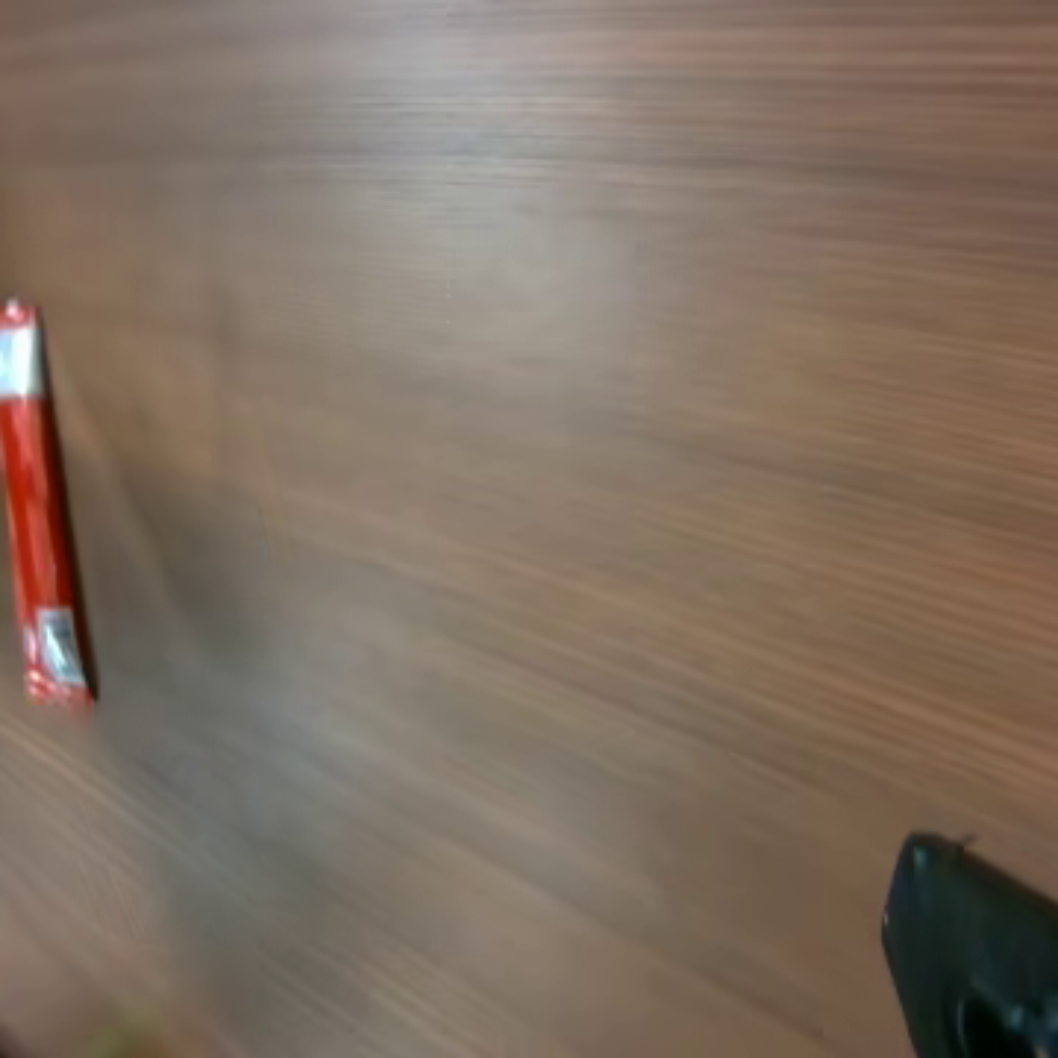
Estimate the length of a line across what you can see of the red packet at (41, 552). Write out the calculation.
Actual span ≈ 15.6 cm
Opposite edges: (6, 305), (64, 706)
Span in pixels = √((64 - 6)² + (706 - 305)²) = 405 px
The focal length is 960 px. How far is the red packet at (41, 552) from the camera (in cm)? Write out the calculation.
Depth = focal length · actual span / span in pixels = 960 · 15.6 / 405 = 37.0 cm
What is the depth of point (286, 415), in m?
0.28
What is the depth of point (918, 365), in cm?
18.5
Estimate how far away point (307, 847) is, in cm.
31.8
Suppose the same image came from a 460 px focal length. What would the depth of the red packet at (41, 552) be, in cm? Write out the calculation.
Depth = focal length · actual span / span in pixels = 460 · 15.6 / 405 = 17.7 cm
